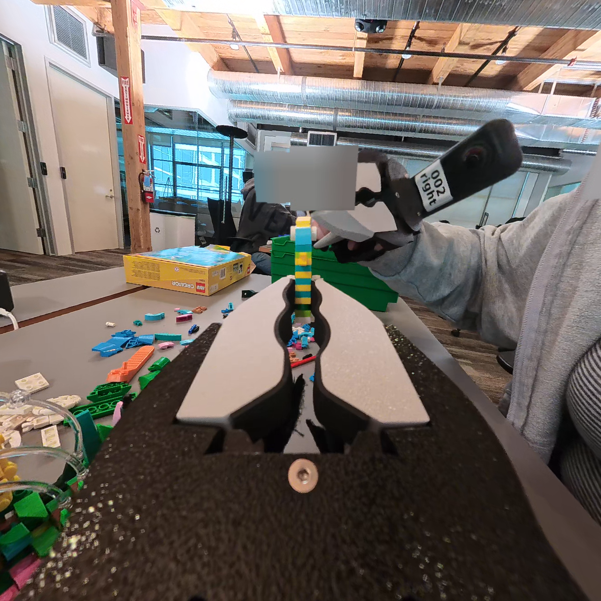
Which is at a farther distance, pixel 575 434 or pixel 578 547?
pixel 575 434

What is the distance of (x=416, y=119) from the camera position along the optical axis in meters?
4.516

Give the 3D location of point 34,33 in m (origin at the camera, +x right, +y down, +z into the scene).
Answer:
(-3.110, -3.121, 2.949)

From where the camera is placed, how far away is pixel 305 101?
4.234 m

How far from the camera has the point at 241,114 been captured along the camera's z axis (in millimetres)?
4974

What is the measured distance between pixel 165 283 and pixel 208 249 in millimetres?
224

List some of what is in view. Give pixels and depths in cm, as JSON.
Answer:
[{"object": "orange brick separator", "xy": [131, 363], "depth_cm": 26.6}, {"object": "grey table", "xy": [59, 345], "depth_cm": 29.3}, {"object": "yellow lego box", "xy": [187, 270], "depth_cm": 51.6}]

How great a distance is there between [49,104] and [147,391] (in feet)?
16.709

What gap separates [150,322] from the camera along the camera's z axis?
380 mm

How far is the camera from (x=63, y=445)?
0.584 feet

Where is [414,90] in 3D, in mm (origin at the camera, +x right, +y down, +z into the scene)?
(1732, -3200, 3839)

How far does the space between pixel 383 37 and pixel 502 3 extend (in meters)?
2.198

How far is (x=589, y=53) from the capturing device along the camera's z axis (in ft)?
10.082

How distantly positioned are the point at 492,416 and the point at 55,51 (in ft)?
17.877

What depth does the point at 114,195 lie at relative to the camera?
170.88 inches

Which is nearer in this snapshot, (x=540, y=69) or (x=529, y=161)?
(x=540, y=69)

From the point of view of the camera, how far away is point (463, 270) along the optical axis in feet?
1.170

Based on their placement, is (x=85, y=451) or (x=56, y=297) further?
(x=56, y=297)
